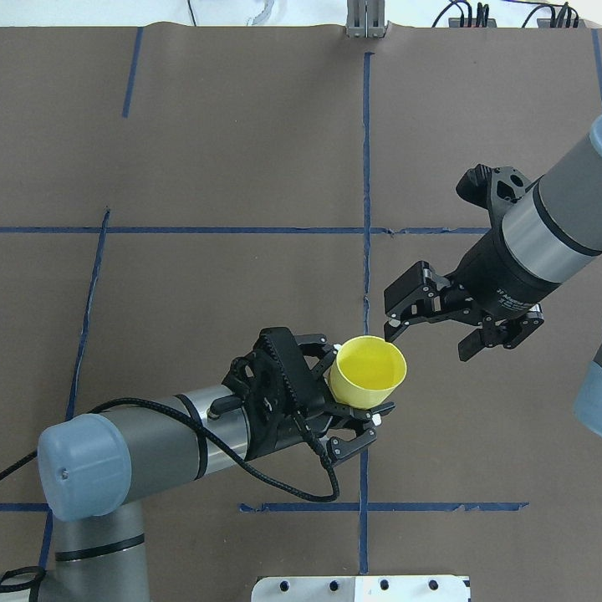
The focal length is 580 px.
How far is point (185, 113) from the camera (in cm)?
97.1
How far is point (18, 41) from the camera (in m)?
1.02
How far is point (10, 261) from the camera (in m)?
0.87
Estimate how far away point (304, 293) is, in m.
0.86
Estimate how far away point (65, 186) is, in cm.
92.5
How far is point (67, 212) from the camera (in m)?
0.90
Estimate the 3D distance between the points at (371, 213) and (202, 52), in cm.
43.3
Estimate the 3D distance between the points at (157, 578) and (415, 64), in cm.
87.6
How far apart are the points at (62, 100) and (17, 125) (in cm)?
8.2
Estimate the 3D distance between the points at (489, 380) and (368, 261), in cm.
24.9
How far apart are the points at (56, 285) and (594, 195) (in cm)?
77.3
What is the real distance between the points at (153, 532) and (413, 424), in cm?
35.9
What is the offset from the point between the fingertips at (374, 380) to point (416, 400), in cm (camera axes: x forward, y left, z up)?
15.4, -5.6, -4.9
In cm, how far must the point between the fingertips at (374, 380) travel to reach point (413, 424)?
17.2
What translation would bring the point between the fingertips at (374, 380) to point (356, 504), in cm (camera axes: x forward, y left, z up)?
10.5, 2.5, -17.6
